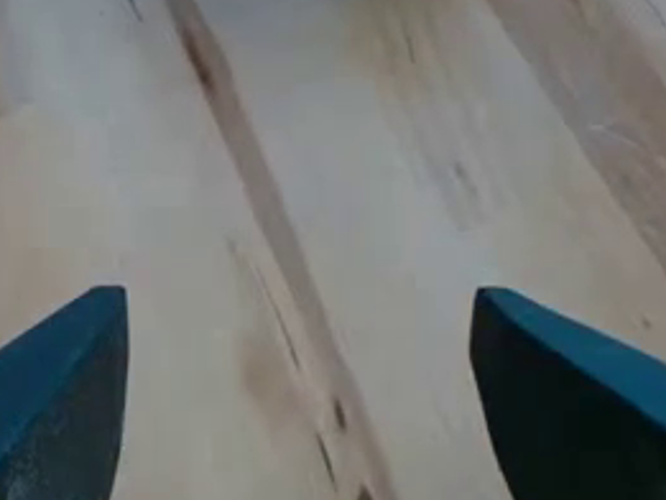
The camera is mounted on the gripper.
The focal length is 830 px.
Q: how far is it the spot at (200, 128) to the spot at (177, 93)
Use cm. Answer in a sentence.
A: The distance of the spot at (200, 128) from the spot at (177, 93) is about 1.5 cm.
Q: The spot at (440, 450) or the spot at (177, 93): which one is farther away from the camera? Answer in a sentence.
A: In this photo, of the spot at (440, 450) and the spot at (177, 93), the more distant one is the spot at (177, 93).
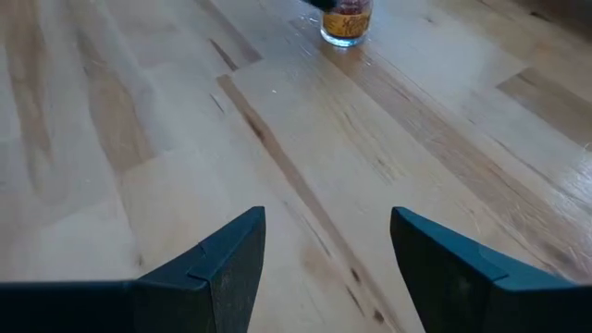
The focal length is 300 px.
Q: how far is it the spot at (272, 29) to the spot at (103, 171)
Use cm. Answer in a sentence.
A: The distance of the spot at (272, 29) from the spot at (103, 171) is about 17.9 cm.
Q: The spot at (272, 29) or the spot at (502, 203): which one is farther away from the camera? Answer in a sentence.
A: In this photo, of the spot at (272, 29) and the spot at (502, 203), the more distant one is the spot at (272, 29).
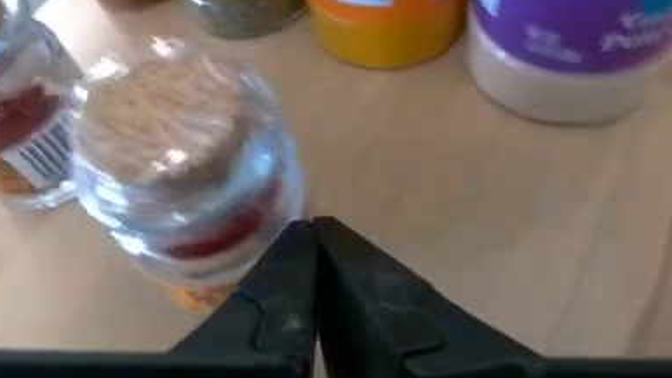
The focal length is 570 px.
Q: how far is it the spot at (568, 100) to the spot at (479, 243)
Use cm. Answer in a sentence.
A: The distance of the spot at (568, 100) from the spot at (479, 243) is about 4.1 cm.
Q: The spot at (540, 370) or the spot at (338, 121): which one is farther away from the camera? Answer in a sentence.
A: In this photo, of the spot at (540, 370) and the spot at (338, 121), the more distant one is the spot at (338, 121).
